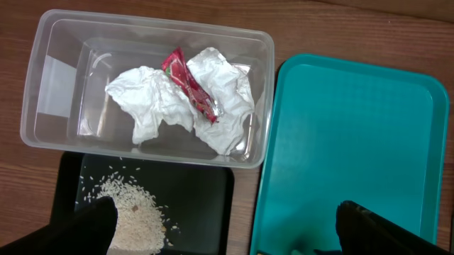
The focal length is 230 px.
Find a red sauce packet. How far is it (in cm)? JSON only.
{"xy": [190, 86], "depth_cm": 36.1}
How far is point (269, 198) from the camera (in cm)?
39.4
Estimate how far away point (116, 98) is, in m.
0.382
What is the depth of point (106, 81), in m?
0.404
